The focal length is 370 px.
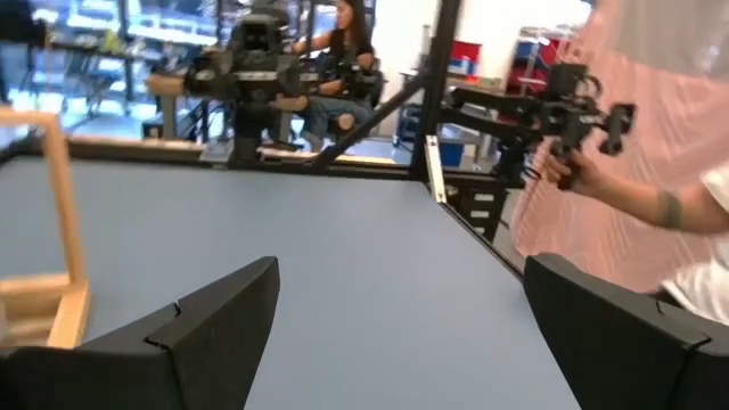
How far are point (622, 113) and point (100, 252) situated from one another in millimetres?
875

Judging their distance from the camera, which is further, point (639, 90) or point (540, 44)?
point (540, 44)

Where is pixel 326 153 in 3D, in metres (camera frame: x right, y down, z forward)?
(-0.094, -0.125, 0.843)

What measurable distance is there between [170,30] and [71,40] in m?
0.651

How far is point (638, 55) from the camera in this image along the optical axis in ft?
6.327

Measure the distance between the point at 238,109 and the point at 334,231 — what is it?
30.5 cm

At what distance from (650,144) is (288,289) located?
2.181m

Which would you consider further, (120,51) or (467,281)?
(120,51)

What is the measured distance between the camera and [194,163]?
73.5 cm

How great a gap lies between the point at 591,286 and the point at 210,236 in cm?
48.2

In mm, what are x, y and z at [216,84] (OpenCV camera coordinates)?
(-223, -182, 542)

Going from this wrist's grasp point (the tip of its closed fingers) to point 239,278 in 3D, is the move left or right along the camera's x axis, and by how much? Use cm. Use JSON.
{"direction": "left", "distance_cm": 4.1}

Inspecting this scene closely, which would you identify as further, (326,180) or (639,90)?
(639,90)

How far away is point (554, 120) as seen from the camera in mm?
713

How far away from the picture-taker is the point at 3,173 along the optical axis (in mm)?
559

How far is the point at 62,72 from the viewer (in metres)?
2.834

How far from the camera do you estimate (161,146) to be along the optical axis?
0.737 meters

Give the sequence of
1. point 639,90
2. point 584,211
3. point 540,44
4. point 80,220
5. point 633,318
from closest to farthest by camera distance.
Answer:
point 633,318 < point 80,220 < point 639,90 < point 584,211 < point 540,44

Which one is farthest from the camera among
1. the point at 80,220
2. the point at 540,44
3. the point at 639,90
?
the point at 540,44

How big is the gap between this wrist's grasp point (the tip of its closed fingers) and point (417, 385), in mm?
243

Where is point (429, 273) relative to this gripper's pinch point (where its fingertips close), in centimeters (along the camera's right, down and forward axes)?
(7.3, 6.9, 38.3)

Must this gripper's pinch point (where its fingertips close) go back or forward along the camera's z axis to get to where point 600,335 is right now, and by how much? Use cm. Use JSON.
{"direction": "back", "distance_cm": 3.3}

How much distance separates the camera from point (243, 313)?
82 millimetres

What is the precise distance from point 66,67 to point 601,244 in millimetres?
3980

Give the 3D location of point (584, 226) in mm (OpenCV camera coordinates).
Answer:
(1333, 110, 2247)

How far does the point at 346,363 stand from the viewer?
32.1 centimetres

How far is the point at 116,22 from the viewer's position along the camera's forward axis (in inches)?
107.29
